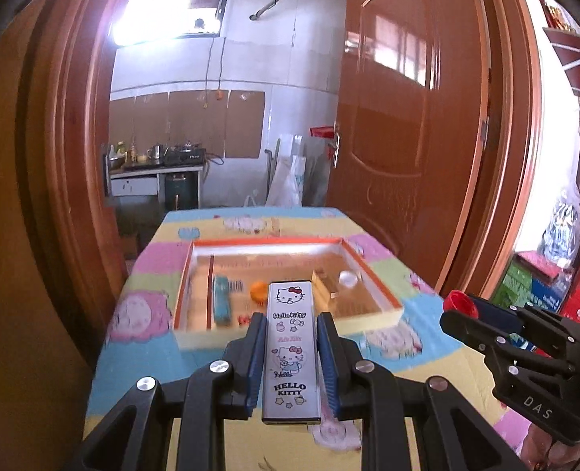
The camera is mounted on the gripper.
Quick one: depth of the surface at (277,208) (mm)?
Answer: roughly 757mm
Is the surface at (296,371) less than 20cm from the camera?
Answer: yes
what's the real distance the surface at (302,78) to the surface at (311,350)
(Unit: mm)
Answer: roughly 2516mm
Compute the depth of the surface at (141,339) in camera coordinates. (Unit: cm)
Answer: roughly 24.2cm
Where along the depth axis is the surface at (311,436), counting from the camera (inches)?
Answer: roughly 6.5in
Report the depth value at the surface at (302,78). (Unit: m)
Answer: roughly 2.043m
